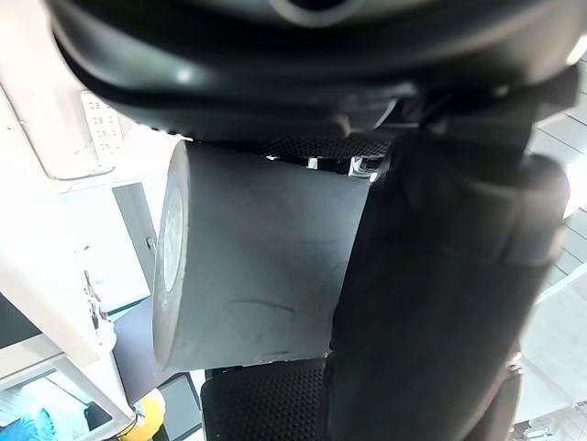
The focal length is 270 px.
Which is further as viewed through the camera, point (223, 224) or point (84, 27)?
point (223, 224)

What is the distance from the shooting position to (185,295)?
0.208 feet

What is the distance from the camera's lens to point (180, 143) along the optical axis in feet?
0.222

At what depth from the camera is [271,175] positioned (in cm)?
7.3

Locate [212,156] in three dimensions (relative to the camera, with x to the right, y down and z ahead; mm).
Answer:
(-23, -19, 67)

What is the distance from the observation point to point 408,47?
1.58 inches

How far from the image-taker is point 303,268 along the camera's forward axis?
73 millimetres

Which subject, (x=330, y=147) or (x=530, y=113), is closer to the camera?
(x=530, y=113)

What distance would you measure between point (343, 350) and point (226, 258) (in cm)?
3.4

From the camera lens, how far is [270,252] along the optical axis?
7.0 centimetres

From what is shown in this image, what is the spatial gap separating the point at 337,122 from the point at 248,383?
0.075m

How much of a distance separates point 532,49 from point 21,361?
780mm

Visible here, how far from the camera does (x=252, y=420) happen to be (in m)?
0.076

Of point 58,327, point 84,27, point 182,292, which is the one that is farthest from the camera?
point 58,327

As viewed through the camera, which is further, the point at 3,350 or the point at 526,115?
the point at 3,350

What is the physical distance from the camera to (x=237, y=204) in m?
0.067

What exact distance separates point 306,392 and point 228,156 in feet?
0.225

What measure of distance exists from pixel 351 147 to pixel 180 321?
5.7 centimetres

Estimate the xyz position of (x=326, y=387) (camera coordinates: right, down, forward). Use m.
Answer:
(0.005, 0.037, 0.066)

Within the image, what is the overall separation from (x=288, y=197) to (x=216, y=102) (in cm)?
3.0

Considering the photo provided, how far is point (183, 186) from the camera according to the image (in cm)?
6.4

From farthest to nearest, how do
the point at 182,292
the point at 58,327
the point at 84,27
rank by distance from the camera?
the point at 58,327, the point at 182,292, the point at 84,27

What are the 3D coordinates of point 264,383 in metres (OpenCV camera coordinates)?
(-0.012, 0.044, 0.081)
